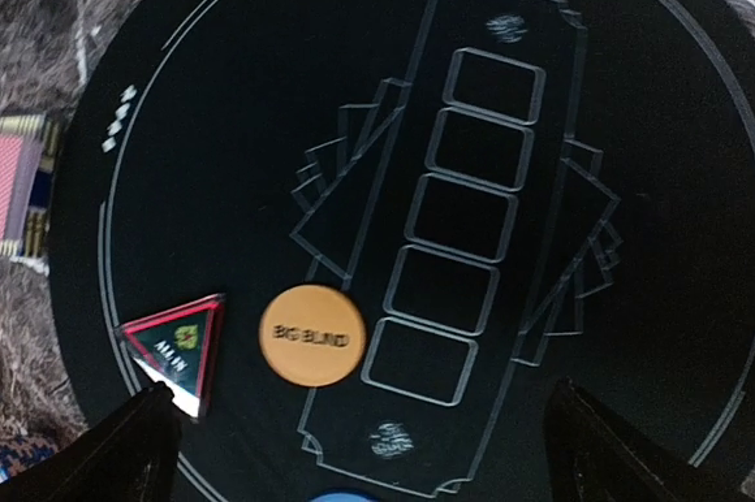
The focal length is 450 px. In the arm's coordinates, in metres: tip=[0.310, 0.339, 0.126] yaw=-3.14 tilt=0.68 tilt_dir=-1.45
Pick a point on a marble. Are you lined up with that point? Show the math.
Marble: pixel (35, 26)
Where the gripper would land if lowered vertically: (384, 354)
Error right in the picture ≈ -0.267 m
Error up in the picture ≈ 0.217 m
Picture right, in the arm's axes = (cos(yaw), sin(yaw)) = (cos(-3.14), sin(-3.14)) = (-1.000, -0.002)
Picture up, in the arm's axes = (-sin(yaw), cos(yaw)) = (0.002, -1.000)
Move = error right × picture right + error up × picture up = -0.267 × (-1.000, -0.002) + 0.217 × (0.002, -1.000) = (0.267, -0.216) m
New position = tip + move = (0.310, 0.339) + (0.267, -0.216) = (0.577, 0.123) m
Distance to move = √(0.267² + (-0.216)²) = 0.343 m
Lined up (within 0.02 m)? 0.343 ≥ 0.02, so no
